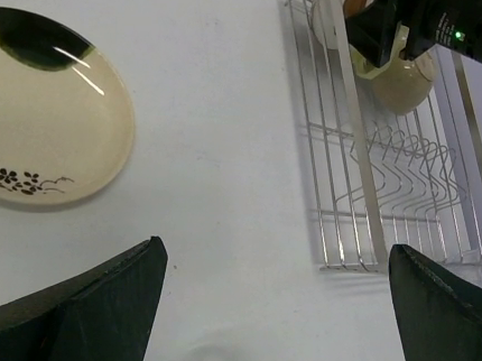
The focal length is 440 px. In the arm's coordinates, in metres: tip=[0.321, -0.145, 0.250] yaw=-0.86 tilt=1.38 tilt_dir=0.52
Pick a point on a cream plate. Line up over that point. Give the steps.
Cream plate: at (37, 126)
Where the gripper would land: (53, 320)
Offset right in the image ≈ -0.045 m
Offset up in the image ≈ 0.138 m
Image right, in the arm's axes = (cos(yaw), sin(yaw)) = (cos(-0.86), sin(-0.86)) = (0.652, -0.758)
Image up, in the arm's axes = (-sin(yaw), cos(yaw)) = (0.758, 0.652)
Move = offset right * image right + offset up * image up = -0.045 * (0.652, -0.758) + 0.138 * (0.758, 0.652) = (0.075, 0.124) m
Target = tip + move = (0.321, -0.145) + (0.075, 0.124) = (0.396, -0.021) m
Distance to move = sqrt(0.075^2 + 0.124^2) = 0.145 m
Lined up to begin with (within 0.02 m)? 0.145 >= 0.02, so no
